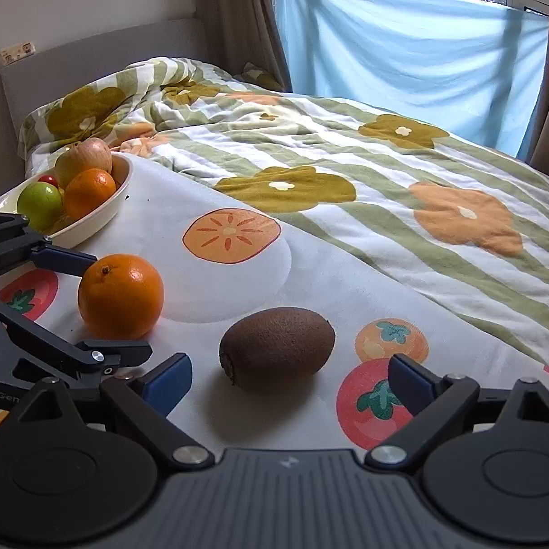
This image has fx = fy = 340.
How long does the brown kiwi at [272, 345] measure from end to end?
2.6 inches
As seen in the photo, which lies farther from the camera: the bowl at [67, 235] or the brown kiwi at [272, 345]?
The bowl
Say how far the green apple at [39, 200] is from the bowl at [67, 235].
3.1 inches
